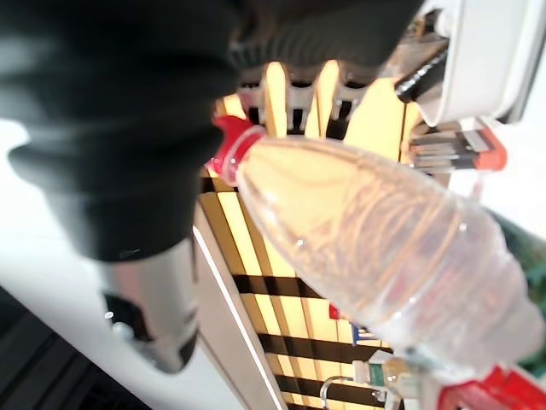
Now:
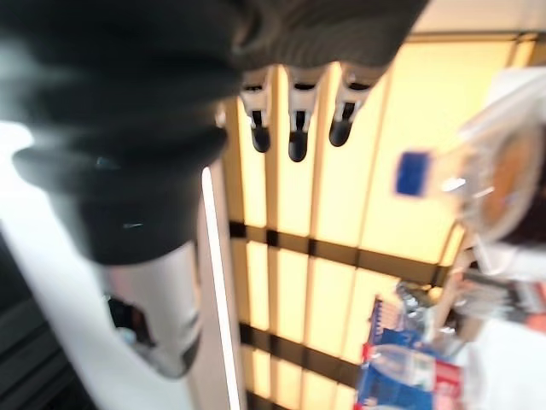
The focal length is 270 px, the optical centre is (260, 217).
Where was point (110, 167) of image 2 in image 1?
on the gripper
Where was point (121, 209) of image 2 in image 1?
on the gripper
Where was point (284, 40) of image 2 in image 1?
on the gripper
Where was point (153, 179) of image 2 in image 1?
on the gripper
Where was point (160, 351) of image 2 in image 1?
on the gripper
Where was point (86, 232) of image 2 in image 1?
on the gripper
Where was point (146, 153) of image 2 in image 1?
on the gripper
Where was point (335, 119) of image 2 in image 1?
on the gripper
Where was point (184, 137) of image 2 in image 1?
on the gripper
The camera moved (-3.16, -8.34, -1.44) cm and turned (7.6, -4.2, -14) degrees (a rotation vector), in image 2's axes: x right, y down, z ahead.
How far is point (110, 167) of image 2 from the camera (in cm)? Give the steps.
In image 1: it moves with the camera, so can't triangulate
Depth by eye ≈ 5.7 cm
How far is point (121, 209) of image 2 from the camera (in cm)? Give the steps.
In image 1: it moves with the camera, so can't triangulate
Depth by eye ≈ 6.3 cm
